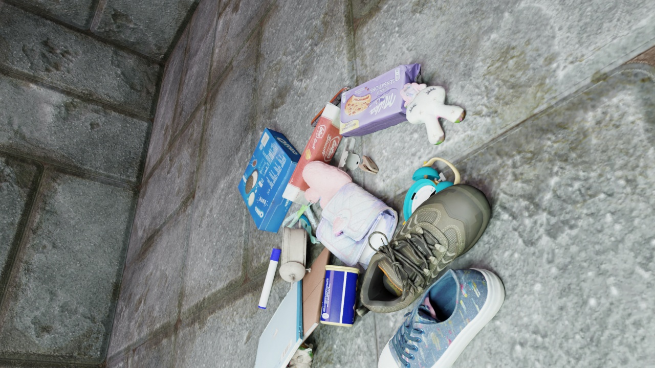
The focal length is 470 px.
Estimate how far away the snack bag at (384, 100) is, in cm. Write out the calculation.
Endpoints: (340, 120), (420, 82)
True size ≈ 16.9 cm
Size in the image = √((420 - 340)² + (120 - 82)²) = 89 px
Depth = focal length × true size / size in the image = 470 × 16.9 / 89 = 89.2 cm
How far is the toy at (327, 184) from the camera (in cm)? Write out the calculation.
Endpoints: (306, 199), (338, 168)
True size ≈ 9.2 cm
Size in the image = √((338 - 306)² + (199 - 168)²) = 45 px
Depth = focal length × true size / size in the image = 470 × 9.2 / 45 = 96.1 cm
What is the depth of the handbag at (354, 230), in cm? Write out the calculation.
Endpoints: (377, 198), (334, 256)
True size ≈ 13.1 cm
Size in the image = √((377 - 334)² + (256 - 198)²) = 72 px
Depth = focal length × true size / size in the image = 470 × 13.1 / 72 = 85.5 cm
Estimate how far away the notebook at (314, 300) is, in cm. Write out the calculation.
Endpoints: (321, 251), (307, 338)
True size ≈ 16.6 cm
Size in the image = √((321 - 307)² + (338 - 251)²) = 88 px
Depth = focal length × true size / size in the image = 470 × 16.6 / 88 = 88.7 cm
